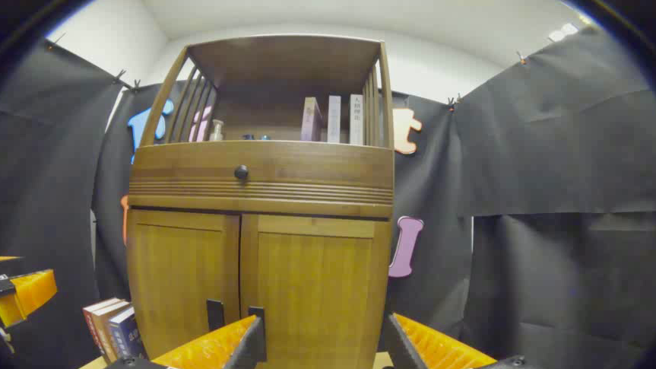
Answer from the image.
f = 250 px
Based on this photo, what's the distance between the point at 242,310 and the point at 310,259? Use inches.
I'd say 7.2 inches.
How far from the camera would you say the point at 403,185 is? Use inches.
Looks like 42.5 inches.
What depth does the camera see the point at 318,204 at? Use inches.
Close to 17.1 inches.
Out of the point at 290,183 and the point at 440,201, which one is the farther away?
That would be the point at 440,201.
